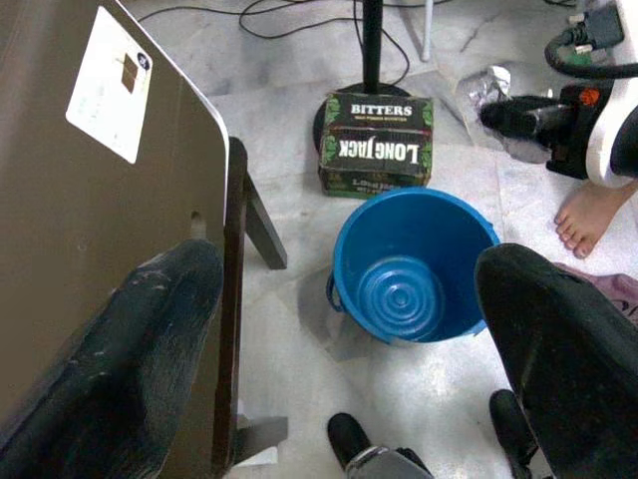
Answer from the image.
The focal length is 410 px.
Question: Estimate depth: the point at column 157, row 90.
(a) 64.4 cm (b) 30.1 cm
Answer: (b) 30.1 cm

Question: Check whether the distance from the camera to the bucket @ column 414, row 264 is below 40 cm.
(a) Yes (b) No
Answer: (b) No

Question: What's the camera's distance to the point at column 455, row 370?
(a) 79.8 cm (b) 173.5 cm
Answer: (a) 79.8 cm

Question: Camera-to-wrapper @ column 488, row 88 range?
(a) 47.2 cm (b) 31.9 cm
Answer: (b) 31.9 cm

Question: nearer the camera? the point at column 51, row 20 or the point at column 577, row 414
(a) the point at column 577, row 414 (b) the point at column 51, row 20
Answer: (a) the point at column 577, row 414

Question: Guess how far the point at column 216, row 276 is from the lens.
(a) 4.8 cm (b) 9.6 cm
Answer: (b) 9.6 cm

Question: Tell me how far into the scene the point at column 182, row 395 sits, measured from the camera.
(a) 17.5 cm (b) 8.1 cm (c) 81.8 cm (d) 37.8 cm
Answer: (b) 8.1 cm

